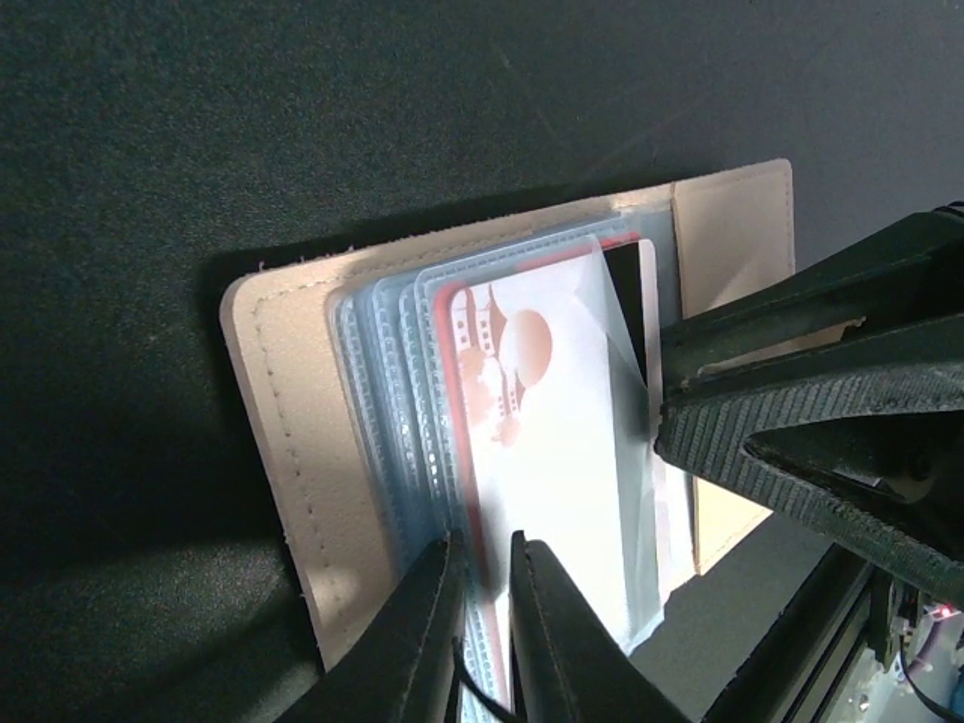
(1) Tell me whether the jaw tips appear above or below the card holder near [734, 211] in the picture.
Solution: below
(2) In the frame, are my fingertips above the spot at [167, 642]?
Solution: yes
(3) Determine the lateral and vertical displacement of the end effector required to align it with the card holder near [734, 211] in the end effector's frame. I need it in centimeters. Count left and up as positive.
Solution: [-6.2, 4.2]
